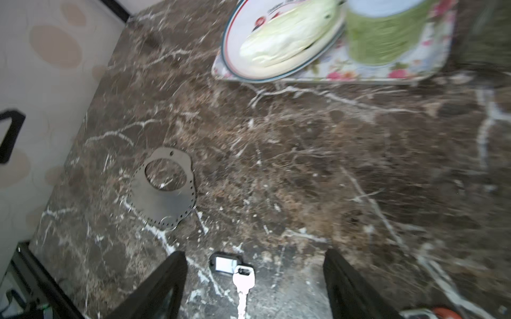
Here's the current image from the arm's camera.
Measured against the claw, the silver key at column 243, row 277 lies left.
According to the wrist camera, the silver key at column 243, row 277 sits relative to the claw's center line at 115 millimeters down.
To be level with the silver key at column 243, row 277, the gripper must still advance 62 millimeters.
